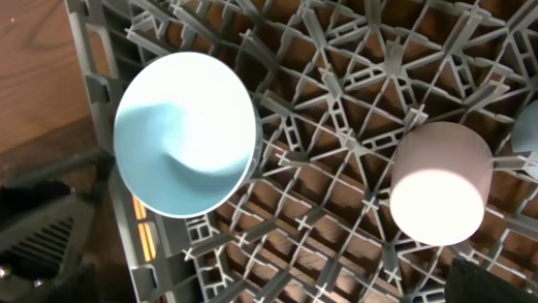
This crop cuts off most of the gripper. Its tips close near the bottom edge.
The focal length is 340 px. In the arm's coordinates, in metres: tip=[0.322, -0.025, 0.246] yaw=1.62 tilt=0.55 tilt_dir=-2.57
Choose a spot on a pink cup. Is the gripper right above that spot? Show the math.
Pink cup: at (442, 168)
Going straight down, the gripper lands at: (350, 212)
Error right in the picture ≈ 0.067 m
Error up in the picture ≈ 0.040 m
Picture right, in the arm's axes = (cos(yaw), sin(yaw)) = (cos(1.62), sin(1.62)) = (-0.049, 0.999)
Picture up, in the arm's axes = (-sin(yaw), cos(yaw)) = (-0.999, -0.049)
Move = error right × picture right + error up × picture up = 0.067 × (-0.049, 0.999) + 0.040 × (-0.999, -0.049) = (-0.043, 0.065) m
Goal = tip + move = (0.322, -0.025) + (-0.043, 0.065) = (0.279, 0.040) m
Distance to move = √((-0.043)² + 0.065²) = 0.078 m
Lined up (within 0.02 m)? 0.078 ≥ 0.02, so no
